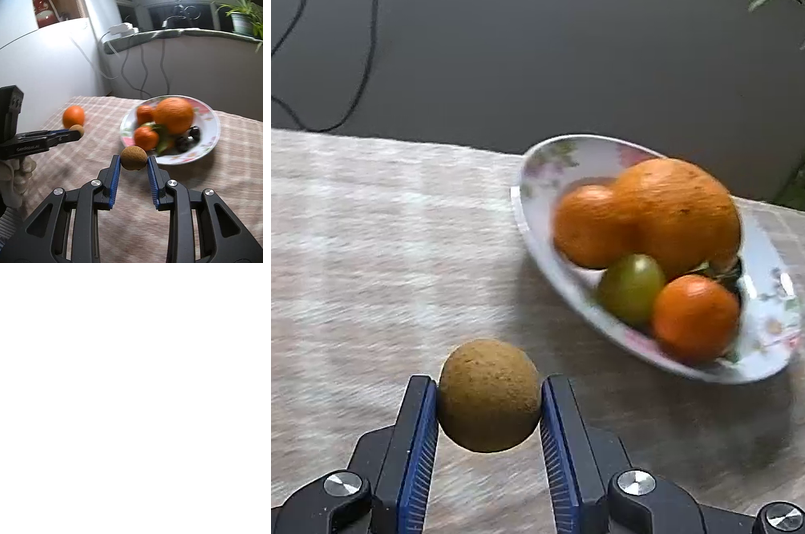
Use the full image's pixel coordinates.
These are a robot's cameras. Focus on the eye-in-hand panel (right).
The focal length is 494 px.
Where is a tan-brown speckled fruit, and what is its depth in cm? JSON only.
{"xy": [489, 393], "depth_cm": 10.9}
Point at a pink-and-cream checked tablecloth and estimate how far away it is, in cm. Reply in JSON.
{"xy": [307, 212], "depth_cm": 22.8}
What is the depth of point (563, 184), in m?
0.272
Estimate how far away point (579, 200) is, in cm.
21.7
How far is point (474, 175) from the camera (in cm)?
29.0
